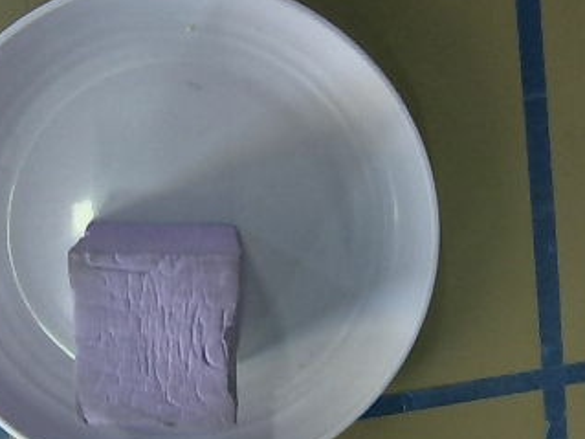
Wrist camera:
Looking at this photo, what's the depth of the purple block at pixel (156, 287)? around 12.2 in
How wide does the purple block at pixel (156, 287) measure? around 2.3 in
